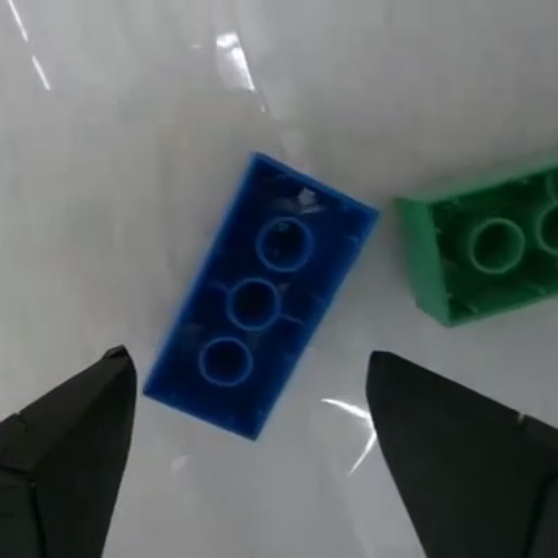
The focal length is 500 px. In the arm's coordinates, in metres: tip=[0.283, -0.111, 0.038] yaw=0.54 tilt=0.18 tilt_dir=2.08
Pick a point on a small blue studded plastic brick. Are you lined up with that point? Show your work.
Small blue studded plastic brick: at (259, 295)
Going straight down, the gripper lands at: (250, 354)
Error right in the picture: about 0.002 m
Error up in the picture: about 0.015 m
Picture right, in the arm's axes = (cos(yaw), sin(yaw)) = (cos(0.54), sin(0.54)) = (0.858, 0.514)
Picture up, in the arm's axes = (-sin(yaw), cos(yaw)) = (-0.514, 0.858)
Move = error right * picture right + error up * picture up = 0.002 * (0.858, 0.514) + 0.015 * (-0.514, 0.858) = (-0.006, 0.014) m
New position = tip + move = (0.283, -0.111) + (-0.006, 0.014) = (0.277, -0.097) m
Length of the move = sqrt((-0.006)^2 + 0.014^2) = 0.015 m
Lined up (within 0.02 m)? 0.015 < 0.02, so yes
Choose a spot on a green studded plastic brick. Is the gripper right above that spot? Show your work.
Green studded plastic brick: at (546, 225)
Going straight down, the gripper lands at: (250, 354)
Error right in the picture: about 0.070 m
Error up in the picture: about 0.031 m
Picture right, in the arm's axes = (cos(yaw), sin(yaw)) = (cos(0.54), sin(0.54)) = (0.858, 0.514)
Picture up, in the arm's axes = (-sin(yaw), cos(yaw)) = (-0.514, 0.858)
Move = error right * picture right + error up * picture up = 0.070 * (0.858, 0.514) + 0.031 * (-0.514, 0.858) = (0.044, 0.063) m
New position = tip + move = (0.283, -0.111) + (0.044, 0.063) = (0.327, -0.048) m
Length of the move = sqrt(0.044^2 + 0.063^2) = 0.077 m
Lined up (within 0.02 m)? 0.077 >= 0.02, so no
